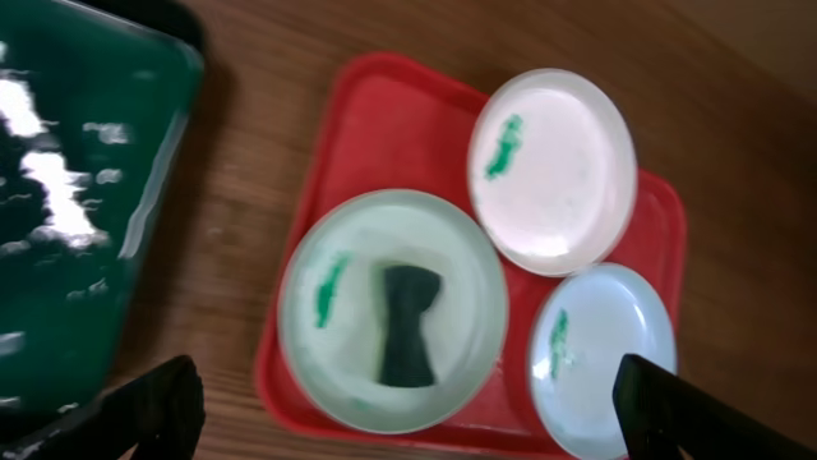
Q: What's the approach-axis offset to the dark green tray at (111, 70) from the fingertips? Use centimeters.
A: Approx. 22.2 centimeters.
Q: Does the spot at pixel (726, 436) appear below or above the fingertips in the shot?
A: The spot at pixel (726, 436) appears below the fingertips in the shot.
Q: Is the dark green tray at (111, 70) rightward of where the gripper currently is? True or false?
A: false
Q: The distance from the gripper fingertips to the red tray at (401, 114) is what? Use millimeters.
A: The gap is 290 millimeters.
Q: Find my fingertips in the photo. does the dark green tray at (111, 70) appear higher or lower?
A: In the photo, the dark green tray at (111, 70) appears higher than the fingertips.
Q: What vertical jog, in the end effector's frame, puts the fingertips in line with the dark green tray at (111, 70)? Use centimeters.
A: It's 4.8 centimeters up.
